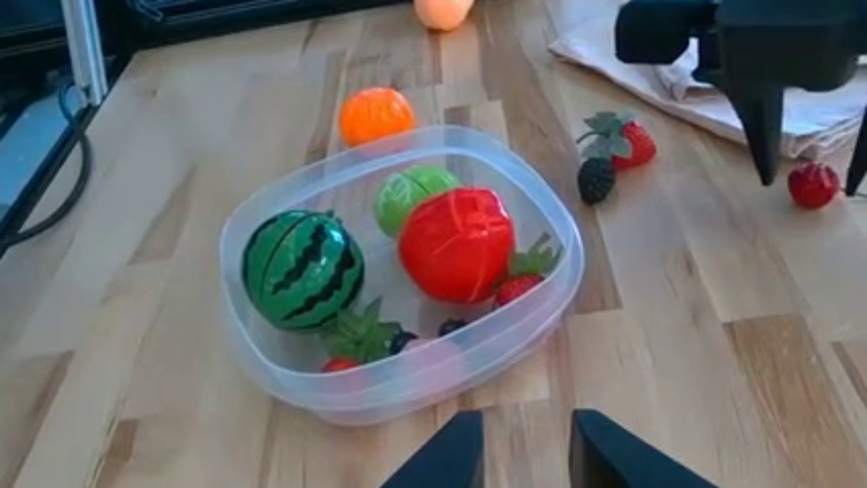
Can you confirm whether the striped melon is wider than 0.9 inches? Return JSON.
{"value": true}
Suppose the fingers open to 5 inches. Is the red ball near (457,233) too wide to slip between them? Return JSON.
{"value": false}
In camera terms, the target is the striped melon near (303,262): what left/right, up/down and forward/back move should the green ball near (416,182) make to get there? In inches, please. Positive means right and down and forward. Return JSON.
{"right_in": -1.8, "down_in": 1.9, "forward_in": -2.0}
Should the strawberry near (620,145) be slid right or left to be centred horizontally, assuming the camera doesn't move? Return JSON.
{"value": "left"}
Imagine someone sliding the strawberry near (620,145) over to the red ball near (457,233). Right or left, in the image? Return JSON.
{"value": "left"}
